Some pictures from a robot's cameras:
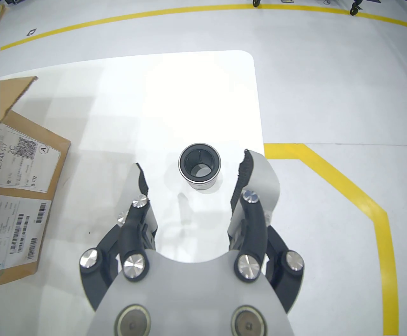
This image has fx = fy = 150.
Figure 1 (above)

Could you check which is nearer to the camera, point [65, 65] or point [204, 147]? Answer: For point [65, 65] versus point [204, 147], closer to the camera is point [204, 147].
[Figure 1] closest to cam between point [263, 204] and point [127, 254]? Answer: Of point [263, 204] and point [127, 254], the shallower in depth is point [127, 254].
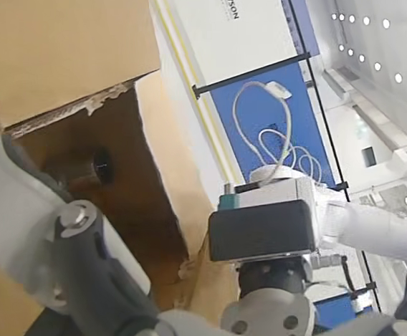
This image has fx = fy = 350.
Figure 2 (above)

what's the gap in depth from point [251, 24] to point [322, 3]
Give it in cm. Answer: The depth gap between point [251, 24] and the farther point [322, 3] is 342.5cm.
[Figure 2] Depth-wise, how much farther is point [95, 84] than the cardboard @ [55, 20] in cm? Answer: Relative to the cardboard @ [55, 20], point [95, 84] is further back by 5.0cm.
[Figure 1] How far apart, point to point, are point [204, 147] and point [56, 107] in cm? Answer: Taking depth into account, point [204, 147] and point [56, 107] are 35.3cm apart.
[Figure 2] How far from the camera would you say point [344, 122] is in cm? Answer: Point [344, 122] sits 643.6cm from the camera.
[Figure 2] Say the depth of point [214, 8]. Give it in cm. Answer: The estimated depth of point [214, 8] from the camera is 287.2cm.
